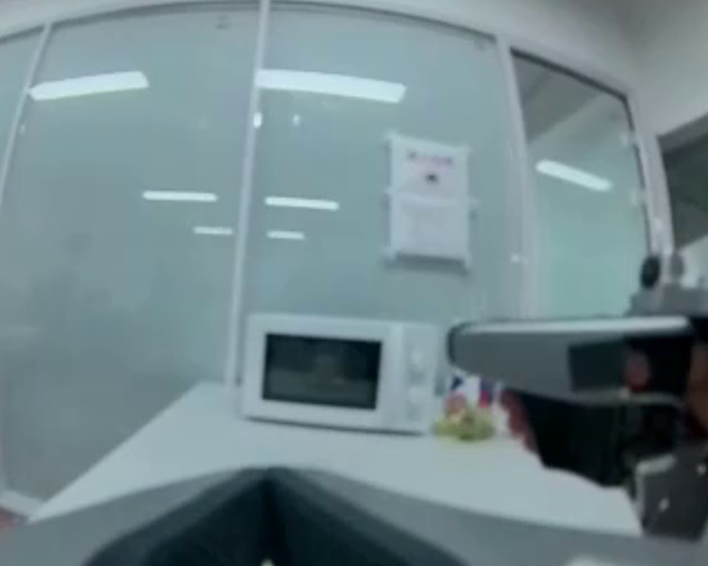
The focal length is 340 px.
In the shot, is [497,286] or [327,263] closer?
[327,263]

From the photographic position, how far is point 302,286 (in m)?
1.125

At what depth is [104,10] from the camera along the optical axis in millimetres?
1024

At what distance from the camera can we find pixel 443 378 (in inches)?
44.49

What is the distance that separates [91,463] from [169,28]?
1.819 meters

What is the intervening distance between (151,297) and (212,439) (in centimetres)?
65.7

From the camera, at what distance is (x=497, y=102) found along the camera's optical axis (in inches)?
54.68

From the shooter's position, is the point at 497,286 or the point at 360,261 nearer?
the point at 360,261

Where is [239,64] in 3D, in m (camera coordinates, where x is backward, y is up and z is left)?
(-1.150, 0.871, 0.402)

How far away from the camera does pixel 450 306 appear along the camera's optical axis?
124.0 centimetres

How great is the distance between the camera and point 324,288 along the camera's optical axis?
3.745 ft

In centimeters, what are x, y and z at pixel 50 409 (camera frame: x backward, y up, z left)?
(-87.1, -47.7, 109.6)

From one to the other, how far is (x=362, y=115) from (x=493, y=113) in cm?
57.5

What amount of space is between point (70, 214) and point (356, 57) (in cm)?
127.9

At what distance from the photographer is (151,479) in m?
0.375

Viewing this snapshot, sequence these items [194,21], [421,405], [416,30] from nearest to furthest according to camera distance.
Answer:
[421,405]
[194,21]
[416,30]

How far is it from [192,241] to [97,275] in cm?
37.4

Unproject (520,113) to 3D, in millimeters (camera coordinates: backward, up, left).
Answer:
(-1381, 714, -734)

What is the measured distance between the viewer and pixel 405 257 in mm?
1217

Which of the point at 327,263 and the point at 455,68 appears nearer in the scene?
the point at 327,263

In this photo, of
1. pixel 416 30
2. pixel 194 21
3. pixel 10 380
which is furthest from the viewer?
pixel 416 30

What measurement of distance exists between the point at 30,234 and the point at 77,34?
0.978 metres

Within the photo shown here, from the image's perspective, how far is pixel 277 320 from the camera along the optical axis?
72.6 cm
